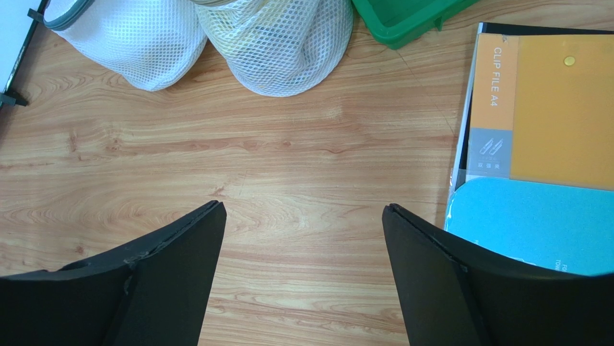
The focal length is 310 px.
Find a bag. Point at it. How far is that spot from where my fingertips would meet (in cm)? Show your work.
Where the fingertips would meet: pixel (301, 207), depth ≈ 14.9 cm
Bag: pixel (139, 36), depth ≈ 34.3 cm
Forward = object depth - fingertip depth = 34.3 - 14.9 = 19.4 cm
Right of the fingertips ≈ -18.2 cm
Down from the fingertips ≈ -16.8 cm
Total distance = √(forward² + right² + down²) = √(19.4² + (-18.2)² + (-16.8)²) = 31.5 cm
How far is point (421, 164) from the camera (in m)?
0.319
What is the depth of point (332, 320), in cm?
34.1
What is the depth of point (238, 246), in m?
0.383
